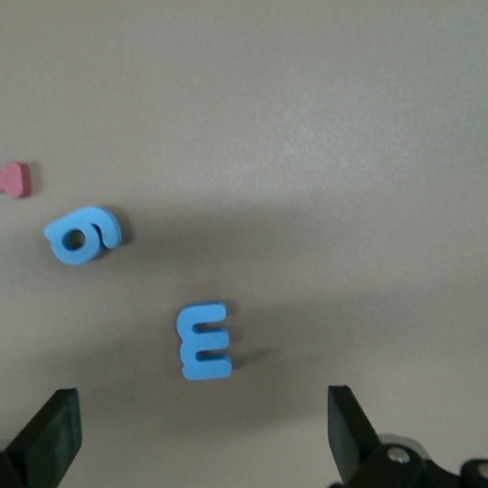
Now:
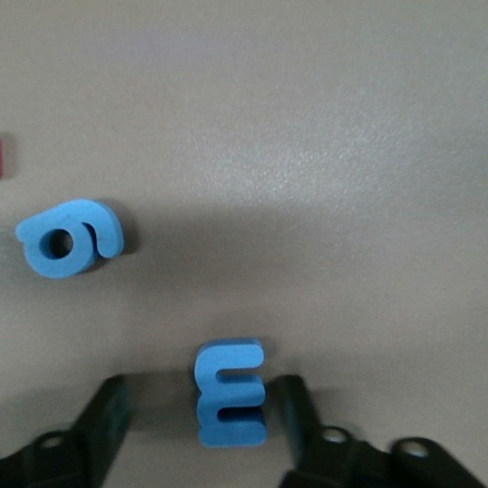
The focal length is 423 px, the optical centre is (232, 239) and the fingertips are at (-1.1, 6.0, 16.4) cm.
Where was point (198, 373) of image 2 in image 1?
[179, 327]
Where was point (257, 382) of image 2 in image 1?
[223, 332]
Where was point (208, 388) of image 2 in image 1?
[187, 338]
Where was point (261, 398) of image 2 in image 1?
[226, 343]
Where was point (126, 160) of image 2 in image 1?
[120, 177]
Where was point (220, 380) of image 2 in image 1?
[196, 331]
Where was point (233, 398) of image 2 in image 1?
[206, 343]
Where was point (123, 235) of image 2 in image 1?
[121, 231]
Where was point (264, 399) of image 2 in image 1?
[228, 343]
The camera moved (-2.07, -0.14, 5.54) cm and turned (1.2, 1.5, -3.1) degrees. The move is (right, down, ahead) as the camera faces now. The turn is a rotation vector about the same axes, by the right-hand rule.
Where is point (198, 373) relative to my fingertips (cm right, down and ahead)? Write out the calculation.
Match in image 1: (179, 327)
Lens distortion: small
Without the rotation = (179, 327) rotated by (-1.2, -1.5, 3.1) degrees = (162, 333)
Parallax in y = 333 − 373 = -40 px
Pixels from centre = 333 − 239 = 94 px
Depth = (focal length × move down − pixels from centre × move ahead) ÷ parallax = (423 × (-0.14) − 94 × 5.54) ÷ (-40) = (-59.22 − 520.76) ÷ (-40) = -579.98 ÷ (-40) = 14.5 cm
Right of the camera = (x − centre x) × depth ÷ focal length = (198 − 232) × 14.5 ÷ 423 = -1.2 cm
Down from the camera = (y − centre y) × depth ÷ focal length = (373 − 239) × 14.5 ÷ 423 = 4.6 cm
Offset = (right, down, depth) − fingertips = (-1.2, 4.6, 14.5) − (-1.1, 6.0, 16.4) = (-0.1, -1.4, -1.9) cm
Between the fingers? maybe
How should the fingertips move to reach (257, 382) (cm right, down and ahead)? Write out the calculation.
Match in image 1: (223, 332)
Lens distortion: small
Without the rotation = (223, 332) rotated by (-1.2, -1.5, 3.1) degrees = (207, 341)
Parallax in x = 207 − 257 = -50 px
Pixels from centre = 207 − 232 = -25 px
Depth = (focal length × move right − pixels from centre × move ahead) ÷ parallax = (423 × (-2.07) − (-25) × 5.54) ÷ (-50) = (-875.61 − (-138.5)) ÷ (-50) = -737.11 ÷ (-50) = 14.7 cm
Right of the camera = (x − centre x) × depth ÷ focal length = (257 − 232) × 14.7 ÷ 423 = 0.9 cm
Down from the camera = (y − centre y) × depth ÷ focal length = (382 − 239) × 14.7 ÷ 423 = 5.0 cm
Offset = (right, down, depth) − fingertips = (0.9, 5.0, 14.7) − (-1.1, 6.0, 16.4) = (2.0, -1.0, -1.7) cm
Between the fingers? maybe
